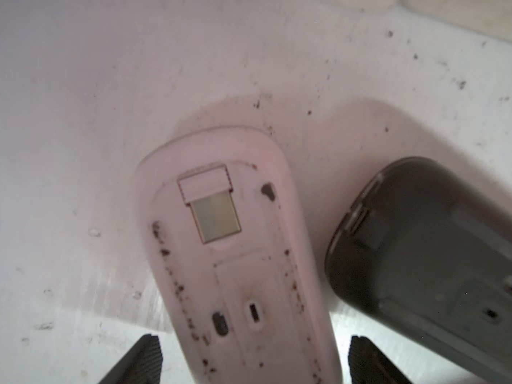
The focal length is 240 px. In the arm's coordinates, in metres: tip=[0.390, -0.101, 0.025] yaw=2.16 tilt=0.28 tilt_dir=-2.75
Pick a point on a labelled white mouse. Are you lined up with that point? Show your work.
Labelled white mouse: pixel (222, 223)
Where the gripper would land: (263, 350)
Offset right in the picture ~ -0.012 m
Offset up in the picture ~ 0.051 m
Picture right, in the arm's axes = (cos(yaw), sin(yaw)) = (cos(2.16), sin(2.16)) = (-0.556, 0.831)
Picture up, in the arm's axes = (-sin(yaw), cos(yaw)) = (-0.831, -0.556)
Move = offset right * picture right + offset up * picture up = -0.012 * (-0.556, 0.831) + 0.051 * (-0.831, -0.556) = (-0.036, -0.038) m
Goal = tip + move = (0.390, -0.101) + (-0.036, -0.038) = (0.354, -0.139) m
Distance to move = sqrt((-0.036)**2 + (-0.038)**2) = 0.052 m
Lined up (within 0.02 m)? 0.052 >= 0.02, so no
